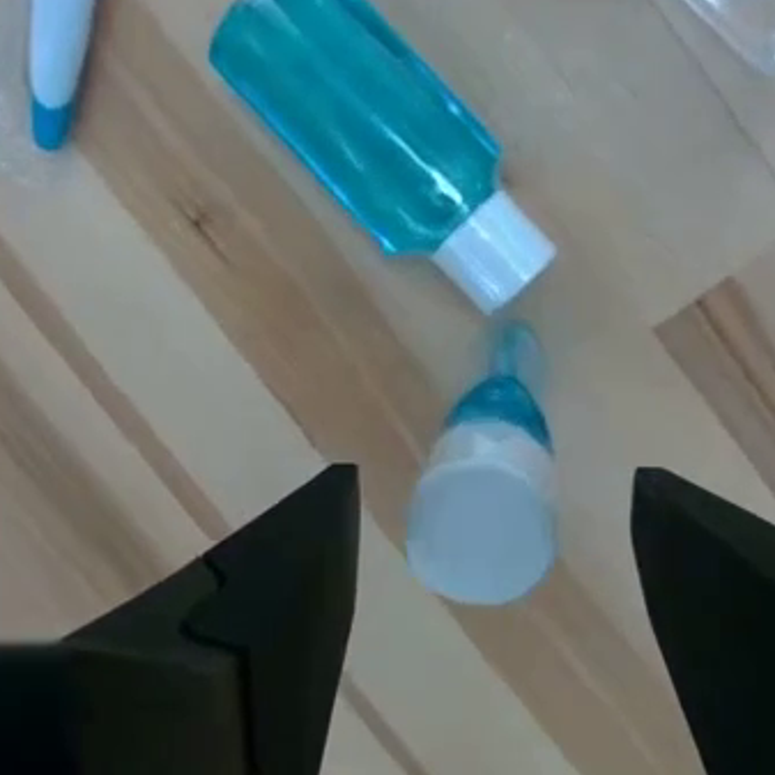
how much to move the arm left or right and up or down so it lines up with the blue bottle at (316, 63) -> 0.035 m left, 0.061 m up
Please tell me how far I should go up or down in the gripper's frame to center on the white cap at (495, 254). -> 0.021 m up
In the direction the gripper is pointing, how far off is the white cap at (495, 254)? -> 0.069 m
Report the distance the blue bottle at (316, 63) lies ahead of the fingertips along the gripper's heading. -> 0.081 m
